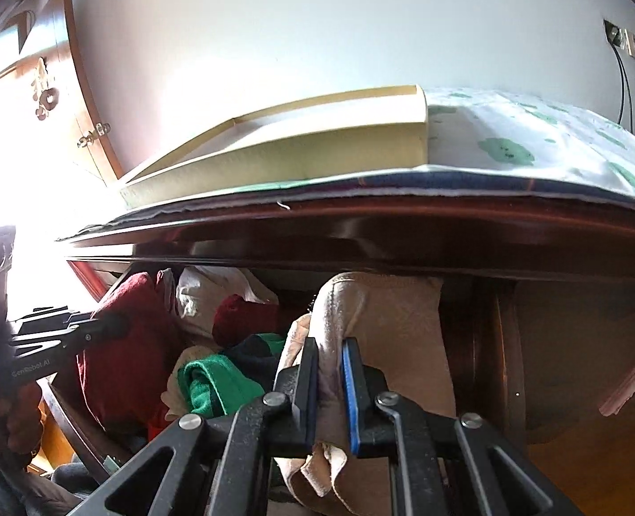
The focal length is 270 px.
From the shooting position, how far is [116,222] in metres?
0.237

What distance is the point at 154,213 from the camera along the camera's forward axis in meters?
0.210

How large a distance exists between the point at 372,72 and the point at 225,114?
441 mm

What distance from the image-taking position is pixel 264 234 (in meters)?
0.166

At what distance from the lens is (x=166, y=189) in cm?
20.4

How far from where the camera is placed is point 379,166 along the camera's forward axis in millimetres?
148

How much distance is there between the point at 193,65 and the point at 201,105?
14.2 centimetres

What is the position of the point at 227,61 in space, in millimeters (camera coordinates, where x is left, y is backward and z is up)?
(254, -593, 557)

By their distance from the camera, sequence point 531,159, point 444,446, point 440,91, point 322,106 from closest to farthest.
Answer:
1. point 444,446
2. point 531,159
3. point 322,106
4. point 440,91

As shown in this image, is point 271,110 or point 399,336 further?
point 271,110

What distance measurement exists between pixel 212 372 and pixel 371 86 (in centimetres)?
66.2

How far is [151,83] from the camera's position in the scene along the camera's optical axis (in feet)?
2.205

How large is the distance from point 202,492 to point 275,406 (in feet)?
0.115

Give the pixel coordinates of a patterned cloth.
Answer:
(546,146)

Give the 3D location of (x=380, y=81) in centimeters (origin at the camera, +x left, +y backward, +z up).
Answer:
(-14.6, -54.1, 42.4)

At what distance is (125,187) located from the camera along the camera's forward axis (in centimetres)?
21.7

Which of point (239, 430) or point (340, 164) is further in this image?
point (340, 164)

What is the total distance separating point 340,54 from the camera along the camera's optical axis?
524 mm
